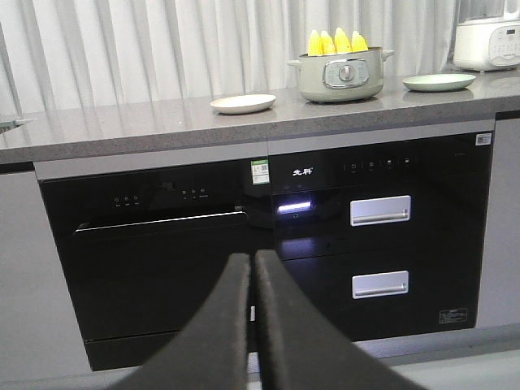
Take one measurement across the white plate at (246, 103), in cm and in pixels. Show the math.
True size ≈ 17.2 cm
Opposite edges: (212, 106), (273, 101)
Apparent size = √((273 - 212)² + (106 - 101)²) = 61 px
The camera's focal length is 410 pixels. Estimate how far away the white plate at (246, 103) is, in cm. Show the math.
Depth = focal length × true size / apparent size = 410 × 17.2 / 61 = 115.6 cm
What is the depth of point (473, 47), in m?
1.43
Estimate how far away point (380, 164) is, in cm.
106.4
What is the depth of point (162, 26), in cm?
150.9
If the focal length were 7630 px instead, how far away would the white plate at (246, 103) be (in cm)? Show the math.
Depth = focal length × true size / apparent size = 7630 × 17.2 / 61 = 2151.4 cm
